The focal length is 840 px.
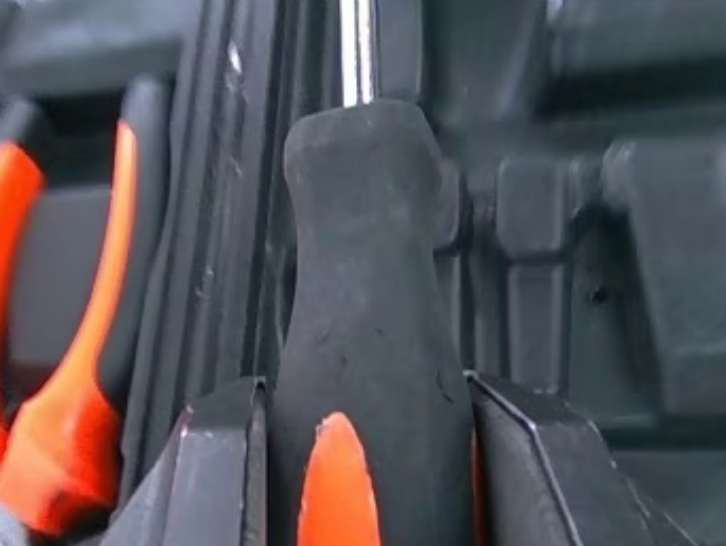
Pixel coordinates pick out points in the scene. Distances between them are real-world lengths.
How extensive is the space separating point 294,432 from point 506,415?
0.021 metres

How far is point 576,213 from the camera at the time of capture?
0.493ft

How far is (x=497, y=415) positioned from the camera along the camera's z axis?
0.278 feet

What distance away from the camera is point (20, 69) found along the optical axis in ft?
0.657

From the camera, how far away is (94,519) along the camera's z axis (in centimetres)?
14.3

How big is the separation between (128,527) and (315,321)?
0.030 meters

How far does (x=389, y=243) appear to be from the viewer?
92mm

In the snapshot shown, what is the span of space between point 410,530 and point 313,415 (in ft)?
0.048

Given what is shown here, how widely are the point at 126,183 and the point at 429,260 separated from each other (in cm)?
9.7

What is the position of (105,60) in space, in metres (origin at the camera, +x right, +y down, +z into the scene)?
(-0.060, -0.049, 0.195)

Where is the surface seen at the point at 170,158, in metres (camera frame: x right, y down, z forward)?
(-0.040, -0.023, 0.173)

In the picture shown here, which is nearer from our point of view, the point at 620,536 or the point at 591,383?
the point at 620,536

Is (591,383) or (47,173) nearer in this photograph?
(591,383)

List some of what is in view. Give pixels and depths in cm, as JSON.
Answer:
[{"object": "screwdriver", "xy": [366, 489], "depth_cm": 7.6}]

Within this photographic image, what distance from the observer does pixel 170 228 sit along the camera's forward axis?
0.160 m

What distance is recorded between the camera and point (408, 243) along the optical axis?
3.65 inches

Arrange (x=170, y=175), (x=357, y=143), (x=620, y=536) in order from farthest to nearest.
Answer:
(x=170, y=175)
(x=357, y=143)
(x=620, y=536)

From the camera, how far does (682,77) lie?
0.169 metres
